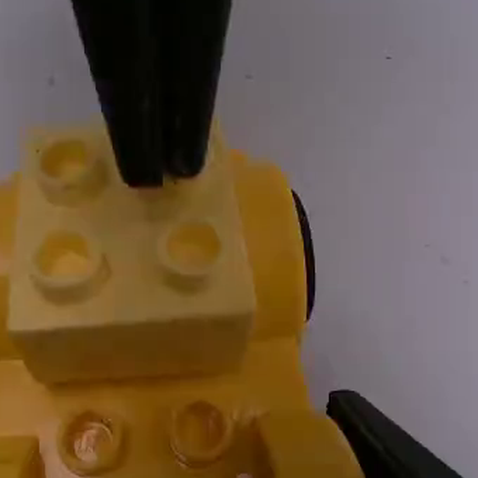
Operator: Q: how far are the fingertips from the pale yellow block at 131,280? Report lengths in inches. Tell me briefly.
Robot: Distance is 1.4 in.
